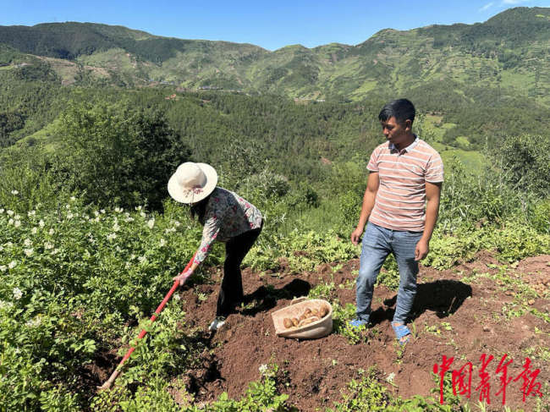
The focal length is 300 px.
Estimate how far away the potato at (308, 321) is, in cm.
311.7
